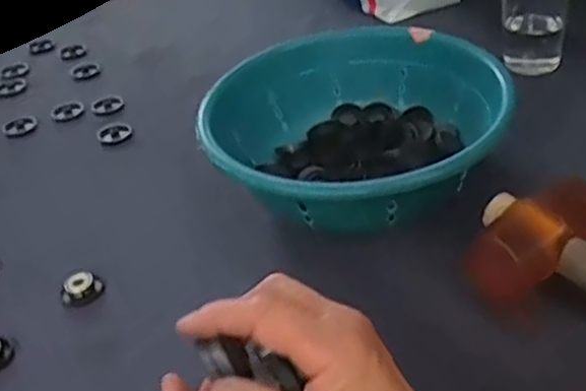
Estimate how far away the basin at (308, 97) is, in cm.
64.0
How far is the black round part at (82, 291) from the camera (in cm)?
56.4
